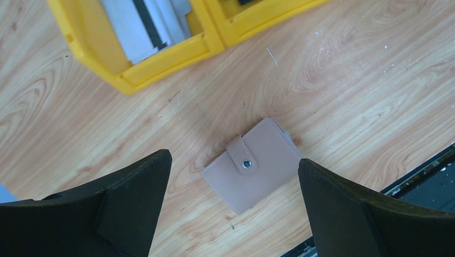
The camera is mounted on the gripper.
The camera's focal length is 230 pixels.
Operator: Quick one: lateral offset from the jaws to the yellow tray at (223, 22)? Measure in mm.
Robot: Roughly 9 mm to the left.
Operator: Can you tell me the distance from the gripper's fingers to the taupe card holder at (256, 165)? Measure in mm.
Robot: About 115 mm straight-line.
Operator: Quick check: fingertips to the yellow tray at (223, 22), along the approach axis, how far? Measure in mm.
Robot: The yellow tray at (223, 22): 131 mm.
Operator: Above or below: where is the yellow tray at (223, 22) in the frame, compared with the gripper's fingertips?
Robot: In the frame, the yellow tray at (223, 22) is above the gripper's fingertips.
